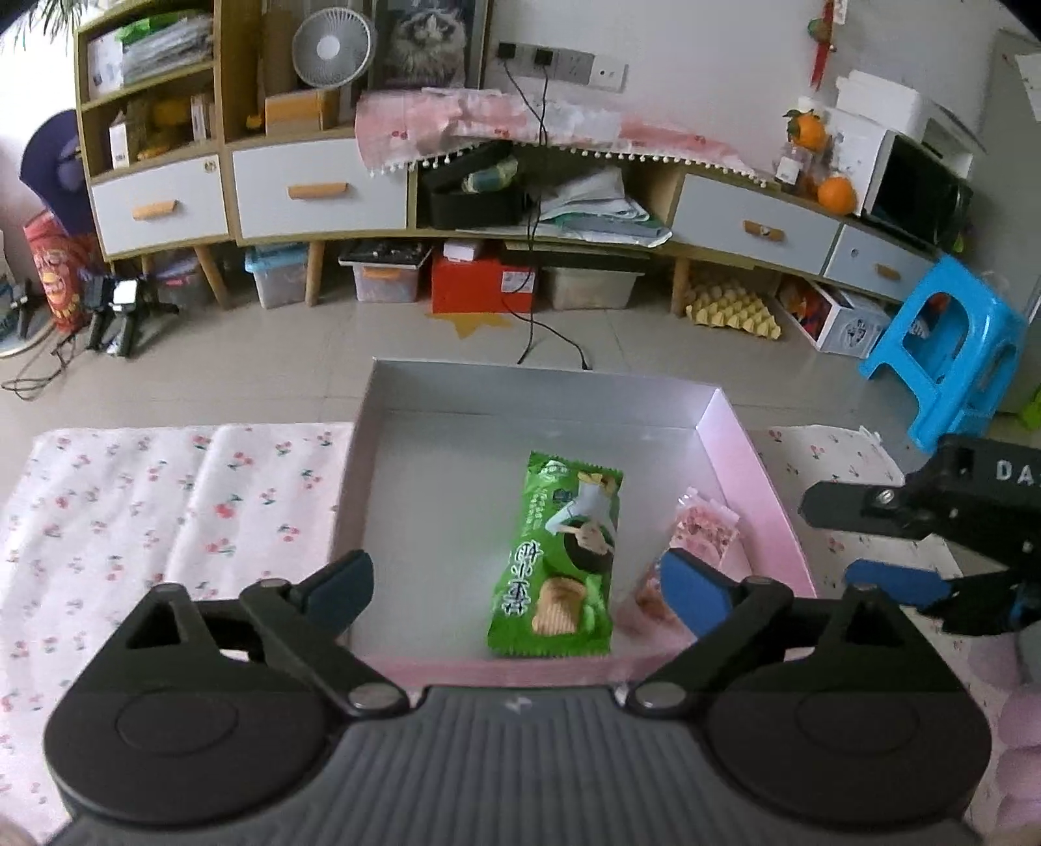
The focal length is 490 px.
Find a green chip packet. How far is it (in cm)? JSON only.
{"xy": [554, 586], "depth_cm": 21.1}
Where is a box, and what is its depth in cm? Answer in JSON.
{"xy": [840, 321], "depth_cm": 108.7}
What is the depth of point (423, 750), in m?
0.048
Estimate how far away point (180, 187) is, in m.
0.707
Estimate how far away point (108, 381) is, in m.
0.776
